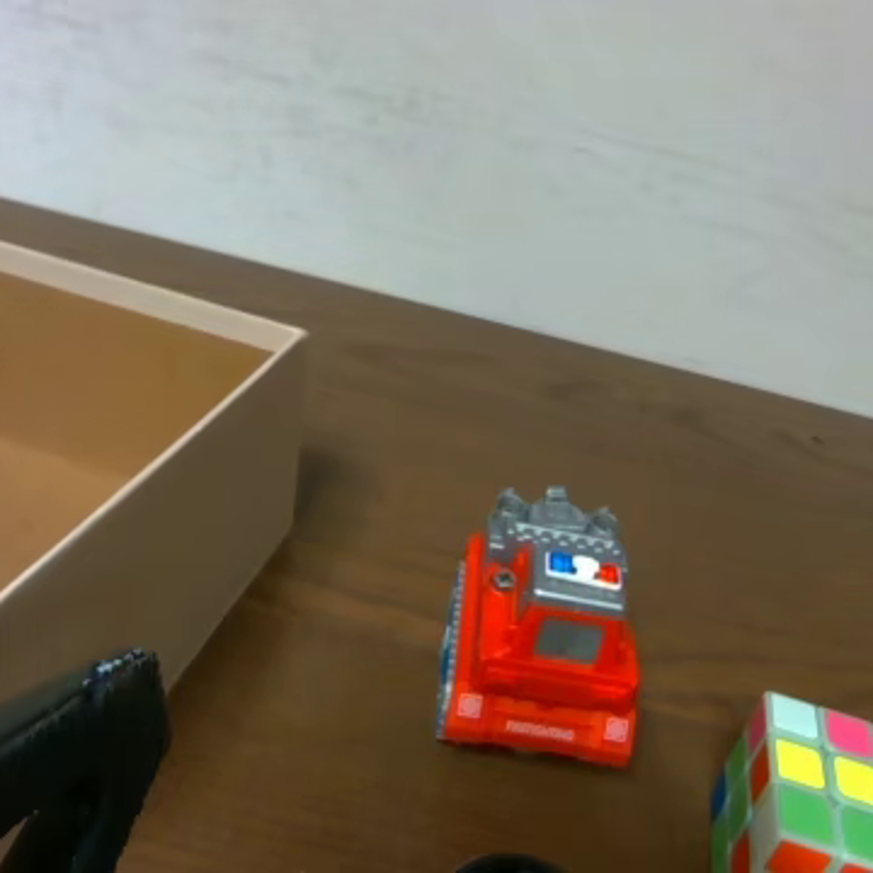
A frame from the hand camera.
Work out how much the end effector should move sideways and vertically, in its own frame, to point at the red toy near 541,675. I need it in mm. It's 4 millimeters right and 114 millimeters down.
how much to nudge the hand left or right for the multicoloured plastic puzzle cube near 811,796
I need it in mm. About 82 millimeters right.
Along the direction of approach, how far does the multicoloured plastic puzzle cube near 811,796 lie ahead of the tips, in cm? Looks like 9.1 centimeters.
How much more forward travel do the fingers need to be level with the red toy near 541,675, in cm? 13.6 centimeters in the pointing direction.
